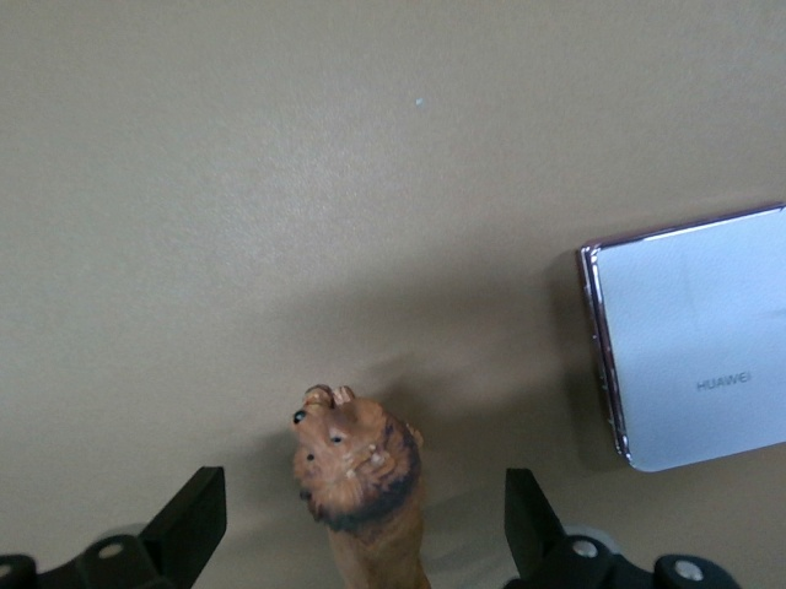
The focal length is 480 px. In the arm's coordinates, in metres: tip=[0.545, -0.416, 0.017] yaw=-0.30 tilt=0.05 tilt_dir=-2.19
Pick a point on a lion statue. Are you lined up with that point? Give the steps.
Lion statue: at (359, 471)
Going straight down, the gripper lands at: (366, 479)
Offset right in the picture ≈ 0.001 m
Offset up in the picture ≈ 0.022 m
Picture right, in the arm's axes = (cos(yaw), sin(yaw)) = (cos(-0.30), sin(-0.30)) = (0.955, -0.296)
Picture up, in the arm's axes = (-sin(yaw), cos(yaw)) = (0.296, 0.955)
Move = offset right · picture right + offset up · picture up = 0.001 · (0.955, -0.296) + 0.022 · (0.296, 0.955) = (0.007, 0.021) m
Target = tip + move = (0.545, -0.416) + (0.007, 0.021) = (0.552, -0.395) m
Distance to move = √(0.007² + 0.021²) = 0.022 m
Lined up (within 0.02 m)? 0.022 ≥ 0.02, so no
